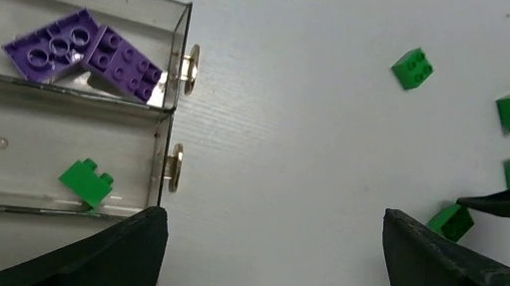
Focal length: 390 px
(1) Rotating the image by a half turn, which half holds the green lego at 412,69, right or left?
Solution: left
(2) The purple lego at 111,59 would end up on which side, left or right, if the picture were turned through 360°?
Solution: left
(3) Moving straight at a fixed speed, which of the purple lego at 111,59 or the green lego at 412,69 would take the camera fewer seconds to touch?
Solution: the purple lego
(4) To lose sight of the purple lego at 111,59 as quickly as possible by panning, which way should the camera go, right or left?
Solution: right
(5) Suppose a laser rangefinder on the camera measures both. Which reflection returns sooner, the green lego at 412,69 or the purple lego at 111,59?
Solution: the purple lego
